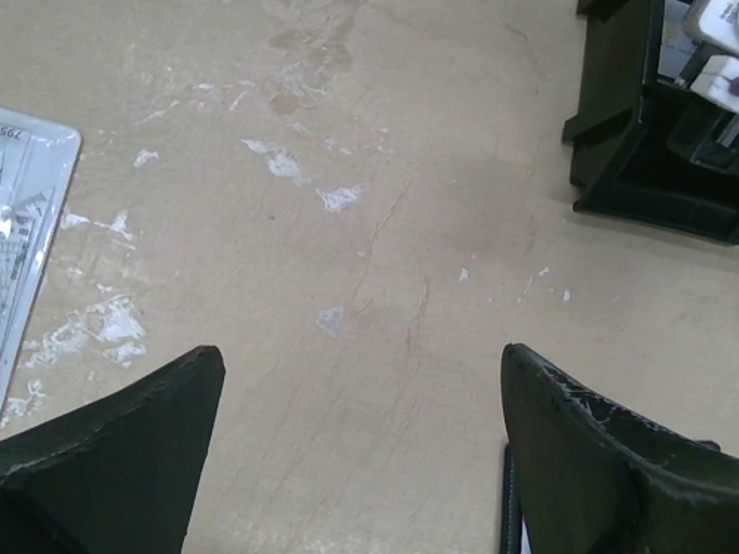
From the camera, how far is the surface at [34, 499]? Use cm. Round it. 7 cm
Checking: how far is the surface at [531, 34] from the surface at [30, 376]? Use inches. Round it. 14 in
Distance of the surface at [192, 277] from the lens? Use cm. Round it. 31 cm
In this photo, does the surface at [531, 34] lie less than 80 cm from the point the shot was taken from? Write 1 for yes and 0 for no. 1
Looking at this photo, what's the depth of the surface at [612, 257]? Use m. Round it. 0.37 m
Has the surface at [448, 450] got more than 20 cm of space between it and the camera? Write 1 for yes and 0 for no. 1
